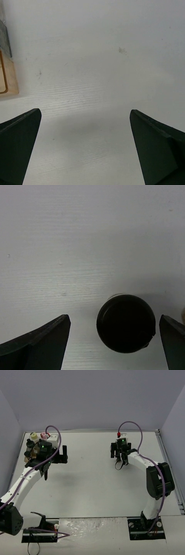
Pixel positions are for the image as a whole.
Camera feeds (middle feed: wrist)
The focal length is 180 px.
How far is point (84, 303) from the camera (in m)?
0.224
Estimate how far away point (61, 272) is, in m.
0.223
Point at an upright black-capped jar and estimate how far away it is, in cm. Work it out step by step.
Position in the image: (125, 329)
Opposite edges: (96, 323), (155, 323)
Apparent size = 155 − 96 = 59 px
True size ≈ 4.0 cm
Depth = focal length × true size ÷ apparent size = 180 × 4.0 ÷ 59 = 12.2 cm
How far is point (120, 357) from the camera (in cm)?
22.6
